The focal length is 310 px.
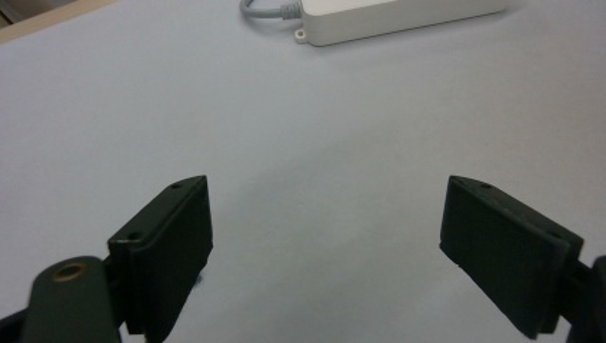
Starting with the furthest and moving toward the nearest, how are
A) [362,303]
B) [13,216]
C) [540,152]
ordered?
1. [13,216]
2. [540,152]
3. [362,303]

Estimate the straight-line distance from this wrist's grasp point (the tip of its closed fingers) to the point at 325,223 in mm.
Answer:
63

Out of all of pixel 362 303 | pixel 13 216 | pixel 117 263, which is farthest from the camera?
pixel 13 216

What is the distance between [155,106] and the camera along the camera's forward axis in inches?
9.59

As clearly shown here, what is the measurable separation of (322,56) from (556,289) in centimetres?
22.3

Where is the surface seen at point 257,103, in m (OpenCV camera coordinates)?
(-0.034, -0.051, 0.230)

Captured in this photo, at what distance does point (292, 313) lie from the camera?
5.89 inches

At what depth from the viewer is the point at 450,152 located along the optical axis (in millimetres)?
187

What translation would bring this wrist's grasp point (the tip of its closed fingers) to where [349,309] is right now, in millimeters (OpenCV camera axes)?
(12, 58, 34)

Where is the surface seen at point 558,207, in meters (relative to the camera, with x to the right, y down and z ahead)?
(0.133, 0.019, 0.161)

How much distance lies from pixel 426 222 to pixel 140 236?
14.2cm

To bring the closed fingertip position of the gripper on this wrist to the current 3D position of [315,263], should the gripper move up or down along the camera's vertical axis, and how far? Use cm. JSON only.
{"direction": "down", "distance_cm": 4.0}

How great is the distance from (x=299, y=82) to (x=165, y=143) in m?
0.109

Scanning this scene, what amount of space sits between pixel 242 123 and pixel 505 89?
182mm

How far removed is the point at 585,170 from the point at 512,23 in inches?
5.46

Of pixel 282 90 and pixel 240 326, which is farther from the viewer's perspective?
pixel 282 90

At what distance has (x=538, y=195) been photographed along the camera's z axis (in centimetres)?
16.6

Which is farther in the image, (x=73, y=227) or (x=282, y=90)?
(x=282, y=90)

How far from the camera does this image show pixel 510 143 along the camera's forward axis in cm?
18.6

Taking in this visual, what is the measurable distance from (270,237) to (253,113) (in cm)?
9.7

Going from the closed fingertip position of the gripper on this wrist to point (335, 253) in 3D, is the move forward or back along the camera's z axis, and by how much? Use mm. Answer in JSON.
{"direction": "forward", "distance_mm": 49}

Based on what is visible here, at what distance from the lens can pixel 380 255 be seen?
0.523 feet

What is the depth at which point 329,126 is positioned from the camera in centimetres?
21.0

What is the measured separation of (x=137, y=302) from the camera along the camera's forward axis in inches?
2.62

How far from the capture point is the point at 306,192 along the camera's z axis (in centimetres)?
18.5

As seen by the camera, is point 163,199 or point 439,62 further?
point 439,62

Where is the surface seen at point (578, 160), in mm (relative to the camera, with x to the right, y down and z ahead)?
(156, -6, 174)
